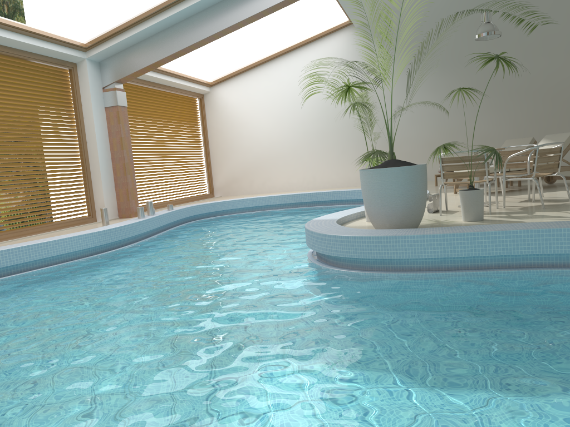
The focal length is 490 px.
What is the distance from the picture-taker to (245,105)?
14.0 m

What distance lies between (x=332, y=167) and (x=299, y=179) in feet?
3.32

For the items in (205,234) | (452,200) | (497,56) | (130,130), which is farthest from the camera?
(130,130)

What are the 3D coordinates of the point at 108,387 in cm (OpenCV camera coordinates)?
(-88, 87, 245)

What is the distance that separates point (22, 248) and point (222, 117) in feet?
29.4

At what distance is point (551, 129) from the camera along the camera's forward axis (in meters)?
11.8

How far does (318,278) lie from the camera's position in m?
4.33

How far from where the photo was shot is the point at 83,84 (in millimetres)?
9258

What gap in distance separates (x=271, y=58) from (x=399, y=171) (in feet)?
32.2

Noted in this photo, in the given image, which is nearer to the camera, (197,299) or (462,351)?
(462,351)

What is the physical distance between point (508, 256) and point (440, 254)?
0.55 metres

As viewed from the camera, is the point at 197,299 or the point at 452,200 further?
the point at 452,200

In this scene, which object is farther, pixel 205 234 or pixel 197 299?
pixel 205 234

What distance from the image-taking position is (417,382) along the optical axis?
2.20 meters

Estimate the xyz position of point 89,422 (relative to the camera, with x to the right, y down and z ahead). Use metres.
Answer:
(-0.84, 0.90, 2.12)

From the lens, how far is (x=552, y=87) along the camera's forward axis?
1173 cm

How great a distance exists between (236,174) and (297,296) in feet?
35.3

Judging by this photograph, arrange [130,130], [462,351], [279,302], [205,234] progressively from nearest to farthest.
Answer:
[462,351] → [279,302] → [205,234] → [130,130]

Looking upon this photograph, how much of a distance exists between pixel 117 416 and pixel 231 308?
60.7 inches

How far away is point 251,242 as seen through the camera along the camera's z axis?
6.84 meters

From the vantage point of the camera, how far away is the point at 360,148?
13207 mm

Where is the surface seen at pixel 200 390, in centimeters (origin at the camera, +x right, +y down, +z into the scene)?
(-40, 83, 232)

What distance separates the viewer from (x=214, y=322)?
336cm
